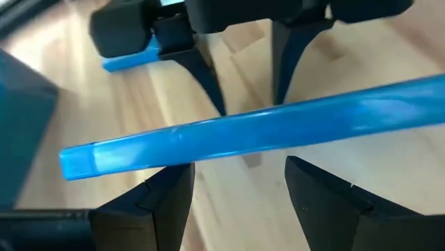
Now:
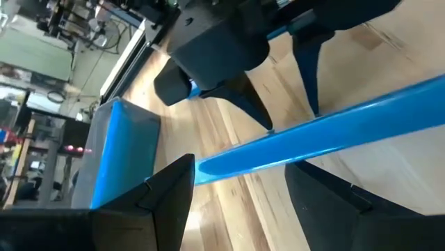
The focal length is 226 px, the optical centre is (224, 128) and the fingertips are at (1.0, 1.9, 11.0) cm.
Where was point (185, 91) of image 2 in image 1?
[142, 43]
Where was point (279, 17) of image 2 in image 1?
out of view
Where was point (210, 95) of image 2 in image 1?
[172, 58]
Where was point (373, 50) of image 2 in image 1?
[336, 60]
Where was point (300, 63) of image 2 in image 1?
[287, 48]
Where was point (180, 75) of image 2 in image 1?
[140, 17]
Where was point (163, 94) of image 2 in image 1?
[105, 38]
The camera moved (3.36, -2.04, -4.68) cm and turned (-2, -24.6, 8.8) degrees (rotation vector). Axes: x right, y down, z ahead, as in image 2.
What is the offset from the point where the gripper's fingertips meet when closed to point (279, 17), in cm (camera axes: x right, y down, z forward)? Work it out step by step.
Same point in image 1: out of view, so can't triangulate
Depth by eye: about 15.8 cm
Right of the camera = (x - centre x) * depth / focal length = (279 - 224) * 15.8 / 226 = 3.8 cm
Down from the camera = (y - centre y) * depth / focal length = (17 - 128) * 15.8 / 226 = -7.8 cm
Offset = (right, down, depth) - fingertips = (3.8, -7.8, 15.8) - (1.0, 1.9, 11.0) = (2.8, -9.7, 4.8) cm
Would the fingertips close on that exact spot? no
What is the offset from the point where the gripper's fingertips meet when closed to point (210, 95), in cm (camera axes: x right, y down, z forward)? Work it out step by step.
Same point in image 1: (172, 58)
Lens distortion: small
Without the rotation = (172, 58) rotated by (2, 24.6, -8.8) degrees = (259, 52)
Disparity in x = 259 - 210 = 49 px
Pixels from centre = 259 - 224 = 35 px
Depth = (focal length * move right - pixels from centre * move ahead) / disparity = (226 * 3.36 - 35 * (-4.68)) / 49 = (759.36 - (-163.8)) / 49 = 923.16 / 49 = 18.8 cm
Right of the camera = (x - centre x) * depth / focal length = (210 - 224) * 18.8 / 226 = -1.2 cm
Down from the camera = (y - centre y) * depth / focal length = (95 - 128) * 18.8 / 226 = -2.7 cm
Offset = (right, down, depth) - fingertips = (-1.2, -2.7, 18.8) - (1.0, 1.9, 11.0) = (-2.2, -4.6, 7.8) cm
Would the fingertips close on that exact spot? no
